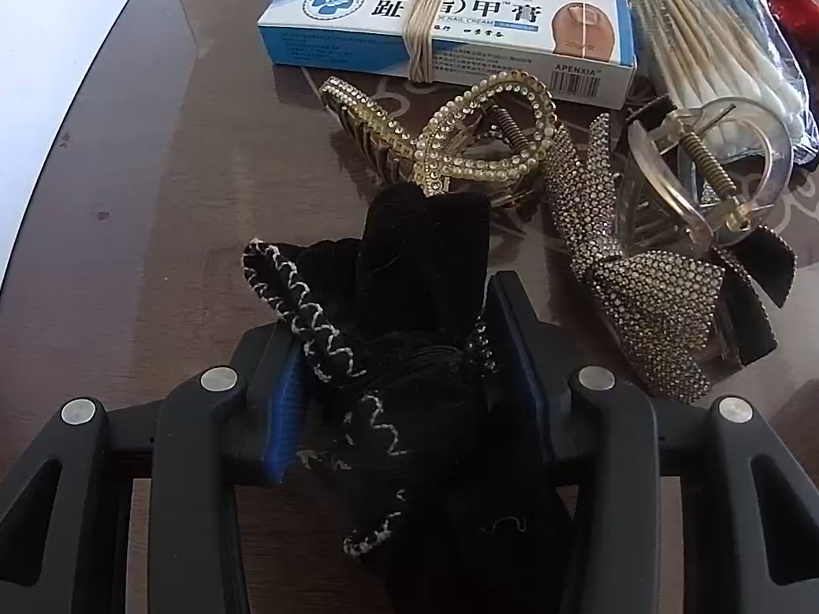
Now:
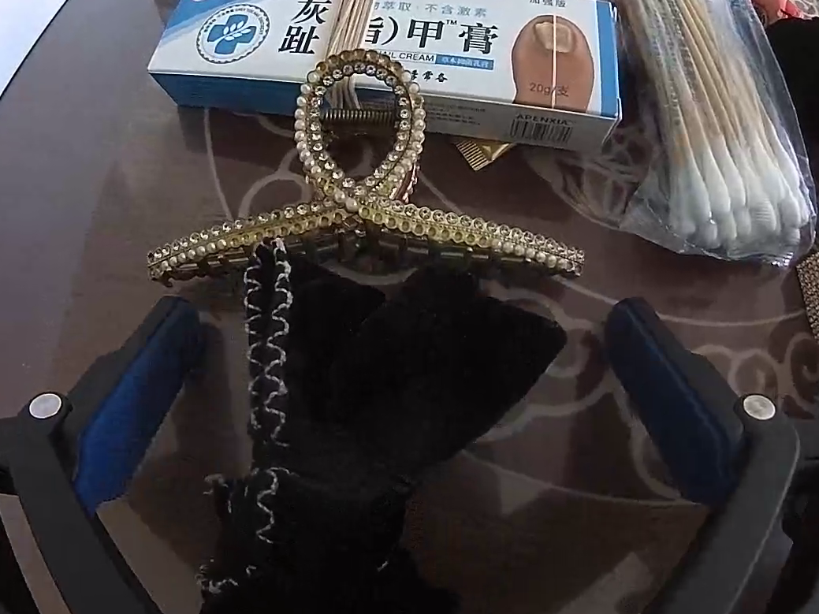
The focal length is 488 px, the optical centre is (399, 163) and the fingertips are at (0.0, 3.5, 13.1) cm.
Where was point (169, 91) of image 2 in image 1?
[269, 47]
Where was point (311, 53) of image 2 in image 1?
[399, 17]
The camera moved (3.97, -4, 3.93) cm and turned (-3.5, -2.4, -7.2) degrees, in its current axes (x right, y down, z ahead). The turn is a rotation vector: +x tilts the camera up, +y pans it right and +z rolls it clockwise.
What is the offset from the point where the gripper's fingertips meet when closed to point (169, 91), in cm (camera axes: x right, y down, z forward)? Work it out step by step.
Match in image 1: (269, 47)
Lens distortion: too large to triangulate
Depth ~ 14.9 cm
Right of the camera ~ -7.7 cm
Down from the camera ~ -2.4 cm
From the fingertips = (right, down, depth) - fingertips = (-7.7, -2.4, 14.9) - (0.0, 3.5, 13.1) = (-7.7, -5.9, 1.8) cm
Would the fingertips close on that exact spot? no
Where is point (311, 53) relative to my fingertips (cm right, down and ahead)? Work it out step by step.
Match in image 1: (399, 17)
Lens distortion: small
Without the rotation = (399, 17) rotated by (3.5, 2.4, 7.2) degrees = (440, -14)
Disparity in x = 440 - 311 = 129 px
Pixels from centre = 440 - 399 = 41 px
Depth = (focal length * move right - pixels from centre * move ahead) / disparity = (488 * 3.97 - 41 * 3.93) / 129 = (1937.36 - 161.13) / 129 = 1776.23 / 129 = 13.8 cm
Right of the camera = (x - centre x) * depth / focal length = (311 - 399) * 13.8 / 488 = -2.5 cm
Down from the camera = (y - centre y) * depth / focal length = (53 - 163) * 13.8 / 488 = -3.1 cm
From the fingertips = (right, down, depth) - fingertips = (-2.5, -3.1, 13.8) - (0.0, 3.5, 13.1) = (-2.5, -6.6, 0.7) cm
Would the fingertips close on that exact spot? no
